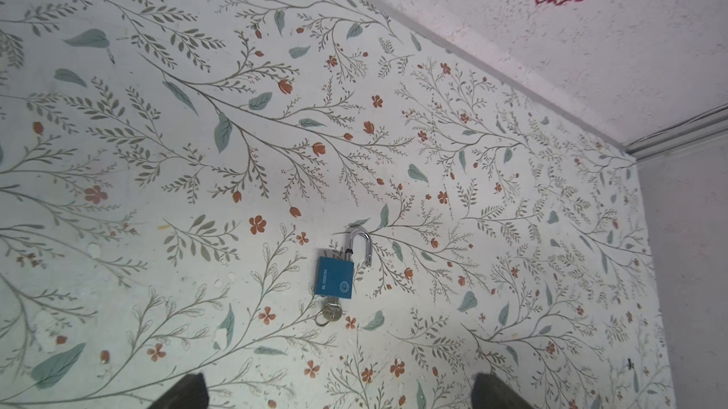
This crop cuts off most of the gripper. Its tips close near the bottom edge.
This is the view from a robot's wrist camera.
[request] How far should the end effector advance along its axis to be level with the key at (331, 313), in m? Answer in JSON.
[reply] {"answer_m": 0.154}
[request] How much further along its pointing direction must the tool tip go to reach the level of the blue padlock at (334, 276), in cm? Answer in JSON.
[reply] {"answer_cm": 16.7}
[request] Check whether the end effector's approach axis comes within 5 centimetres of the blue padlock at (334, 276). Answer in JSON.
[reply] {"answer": false}
